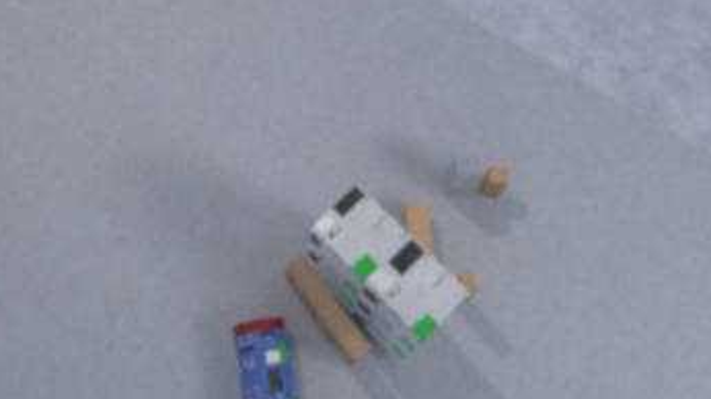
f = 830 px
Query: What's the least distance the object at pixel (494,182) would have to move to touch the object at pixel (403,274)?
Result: 0.170 m
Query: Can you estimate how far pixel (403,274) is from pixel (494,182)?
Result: 0.267 m
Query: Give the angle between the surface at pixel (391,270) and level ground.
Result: 0°
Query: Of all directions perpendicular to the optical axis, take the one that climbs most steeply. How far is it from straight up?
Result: 74°
